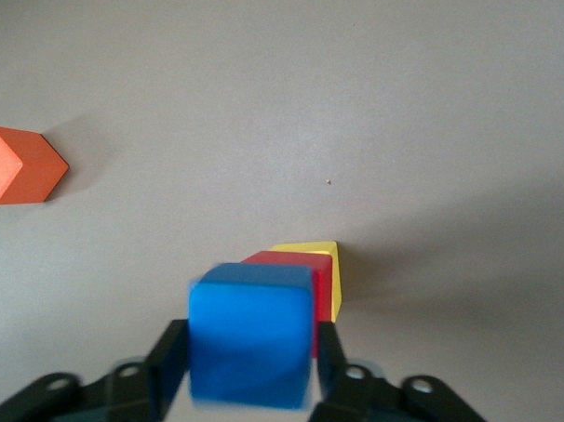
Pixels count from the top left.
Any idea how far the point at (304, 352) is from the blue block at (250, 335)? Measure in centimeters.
2.1 centimeters.
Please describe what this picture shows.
The picture shows several brightly coloured blocks on a plain grey surface, with the black fingers of a gripper positioned around the nearest one.
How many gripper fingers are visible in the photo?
Two gripper fingers.
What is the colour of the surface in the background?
The surface is grey.
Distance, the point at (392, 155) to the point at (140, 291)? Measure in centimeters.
25.1 centimeters.
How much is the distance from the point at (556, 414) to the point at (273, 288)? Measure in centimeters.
25.4 centimeters.
